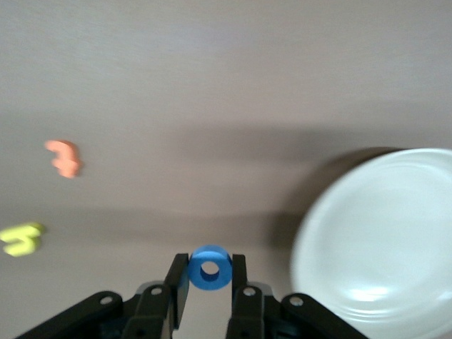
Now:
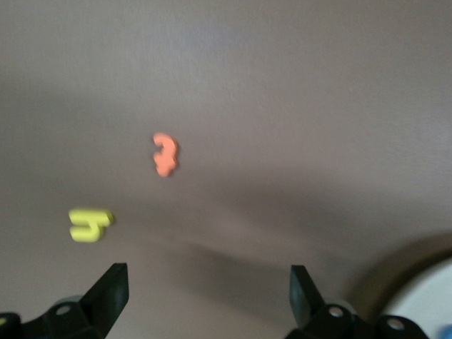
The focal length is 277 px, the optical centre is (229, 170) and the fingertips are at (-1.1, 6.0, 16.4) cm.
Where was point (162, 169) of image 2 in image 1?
[67, 172]
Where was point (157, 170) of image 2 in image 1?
[62, 173]
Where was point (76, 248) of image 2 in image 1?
[20, 262]
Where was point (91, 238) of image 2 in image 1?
[29, 249]
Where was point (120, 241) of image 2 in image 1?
[58, 245]
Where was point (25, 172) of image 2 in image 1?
out of view
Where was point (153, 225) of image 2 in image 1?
[81, 223]
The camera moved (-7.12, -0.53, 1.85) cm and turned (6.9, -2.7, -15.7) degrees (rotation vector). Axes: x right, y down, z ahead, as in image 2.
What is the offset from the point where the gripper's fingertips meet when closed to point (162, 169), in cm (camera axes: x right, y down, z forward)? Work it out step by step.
In image 1: (67, 172)
Lens distortion: small
Without the rotation = (67, 172) rotated by (-6.9, 2.7, 15.7) degrees = (85, 163)
Shift in x = 85 - 162 = -77 px
Pixels from centre = 85 - 229 = -144 px
Depth = (focal length * move right - pixels from centre * move ahead) / shift = (277 * (-7.12) - (-144) * 1.85) / (-77) = (-1972.24 - (-266.4)) / (-77) = -1705.84 / (-77) = 22.2 cm
Right of the camera = (x - centre x) * depth / focal length = (162 - 229) * 22.2 / 277 = -5.4 cm
Down from the camera = (y - centre y) * depth / focal length = (169 - 170) * 22.2 / 277 = -0.1 cm
Offset = (right, down, depth) - fingertips = (-5.4, -0.1, 22.2) - (-1.1, 6.0, 16.4) = (-4.3, -6.1, 5.8) cm
Between the fingers? no
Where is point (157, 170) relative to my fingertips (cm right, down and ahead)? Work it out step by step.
In image 1: (62, 173)
Lens distortion: small
Without the rotation = (62, 173) rotated by (-6.9, 2.7, 15.7) degrees = (80, 163)
Shift in x = 80 - 157 = -77 px
Pixels from centre = 80 - 229 = -149 px
Depth = (focal length * move right - pixels from centre * move ahead) / shift = (277 * (-7.12) - (-149) * 1.85) / (-77) = (-1972.24 - (-275.65)) / (-77) = -1696.59 / (-77) = 22.0 cm
Right of the camera = (x - centre x) * depth / focal length = (157 - 229) * 22.0 / 277 = -5.7 cm
Down from the camera = (y - centre y) * depth / focal length = (170 - 170) * 22.0 / 277 = 0.0 cm
Offset = (right, down, depth) - fingertips = (-5.7, 0.0, 22.0) - (-1.1, 6.0, 16.4) = (-4.6, -6.0, 5.6) cm
Between the fingers? no
